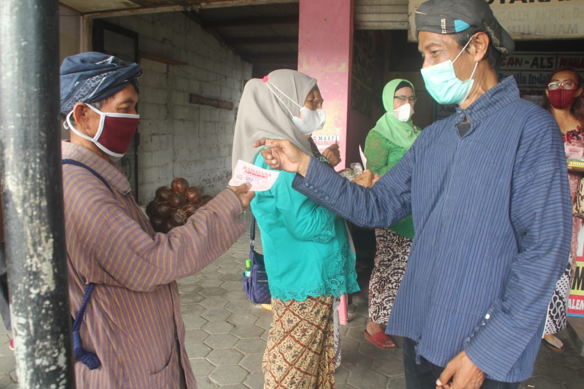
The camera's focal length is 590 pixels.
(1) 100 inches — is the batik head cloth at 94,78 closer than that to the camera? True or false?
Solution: true
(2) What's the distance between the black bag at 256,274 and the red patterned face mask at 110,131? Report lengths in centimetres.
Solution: 101.5 centimetres
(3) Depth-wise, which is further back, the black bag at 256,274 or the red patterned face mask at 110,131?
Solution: the black bag
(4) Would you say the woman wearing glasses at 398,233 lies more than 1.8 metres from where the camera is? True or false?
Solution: true
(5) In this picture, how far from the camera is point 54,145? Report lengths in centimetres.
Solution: 91.4 centimetres
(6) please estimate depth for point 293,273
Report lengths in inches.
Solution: 84.9 inches
